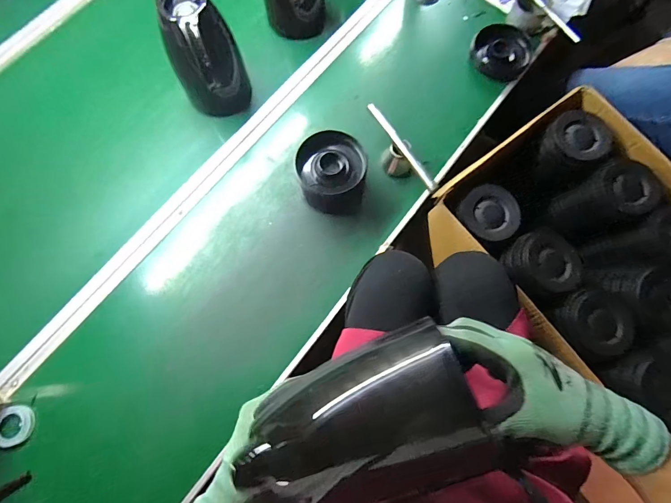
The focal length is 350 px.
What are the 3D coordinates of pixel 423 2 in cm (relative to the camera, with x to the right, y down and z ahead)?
(20.1, -57.0, 80.5)

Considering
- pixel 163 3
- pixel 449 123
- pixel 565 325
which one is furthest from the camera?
pixel 449 123

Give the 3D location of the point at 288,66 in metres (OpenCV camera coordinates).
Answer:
(-0.107, -0.420, 0.799)

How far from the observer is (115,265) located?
629mm

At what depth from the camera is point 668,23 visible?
141.0 cm

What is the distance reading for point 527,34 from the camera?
74.9 cm

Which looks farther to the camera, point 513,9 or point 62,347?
point 513,9

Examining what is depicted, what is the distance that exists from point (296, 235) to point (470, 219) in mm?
332

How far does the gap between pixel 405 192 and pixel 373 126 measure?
15.3 centimetres

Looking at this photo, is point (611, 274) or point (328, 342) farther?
point (611, 274)

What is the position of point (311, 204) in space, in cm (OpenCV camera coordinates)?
(-4.5, -8.9, 66.6)

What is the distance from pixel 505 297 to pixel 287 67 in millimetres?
663

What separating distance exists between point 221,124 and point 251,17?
225 mm

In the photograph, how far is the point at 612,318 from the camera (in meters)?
0.609

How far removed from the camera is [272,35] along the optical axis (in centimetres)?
75.4

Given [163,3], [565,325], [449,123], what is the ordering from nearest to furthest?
[163,3], [565,325], [449,123]

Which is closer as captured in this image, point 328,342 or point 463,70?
point 328,342

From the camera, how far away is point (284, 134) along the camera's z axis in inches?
27.84

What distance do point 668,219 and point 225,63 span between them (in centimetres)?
87.6

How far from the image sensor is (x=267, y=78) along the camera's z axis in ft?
2.575

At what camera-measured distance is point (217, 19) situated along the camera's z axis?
58.8 cm

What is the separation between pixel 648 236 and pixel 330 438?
2.307ft

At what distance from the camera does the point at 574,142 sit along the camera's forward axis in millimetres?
697
